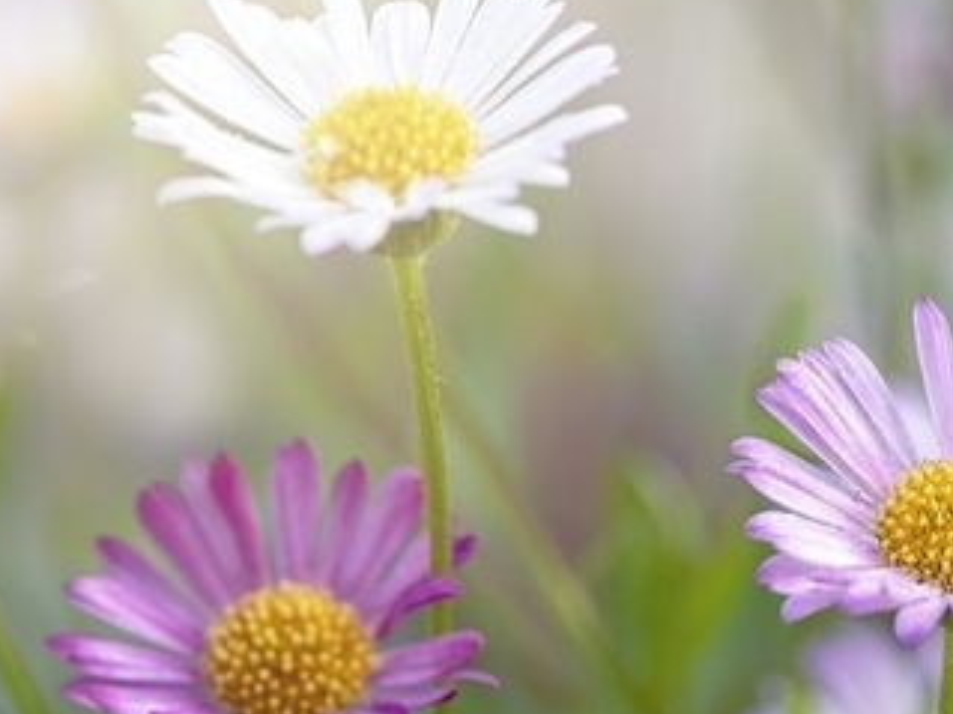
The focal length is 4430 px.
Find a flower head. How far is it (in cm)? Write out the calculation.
Position in the image: (383, 112)
Edge pixels: (132, 123), (616, 106)
Size in pixels = √((616 - 132)² + (123 - 106)²) = 484 px
Actual size ≈ 2.1 cm
Distance from the camera = focal length × actual size / size in pixels = 4430 × 2.1 / 484 = 19.2 cm
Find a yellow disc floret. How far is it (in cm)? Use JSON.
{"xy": [288, 658], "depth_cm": 20.5}
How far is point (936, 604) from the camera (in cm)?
19.1
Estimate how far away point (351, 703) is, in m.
0.204
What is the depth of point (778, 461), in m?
0.194
